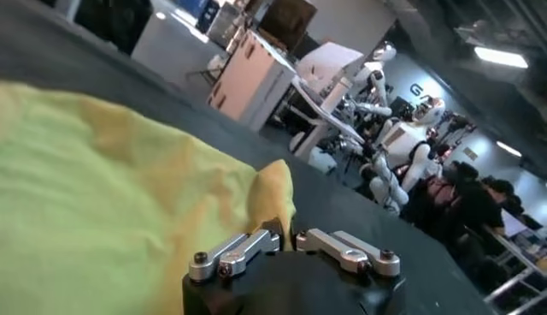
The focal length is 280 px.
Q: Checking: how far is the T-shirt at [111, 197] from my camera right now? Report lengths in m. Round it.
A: It's roughly 0.2 meters from the lens.
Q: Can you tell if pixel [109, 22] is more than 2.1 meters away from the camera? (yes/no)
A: no
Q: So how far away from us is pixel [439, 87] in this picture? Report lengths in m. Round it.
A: Roughly 7.0 meters from the viewpoint.
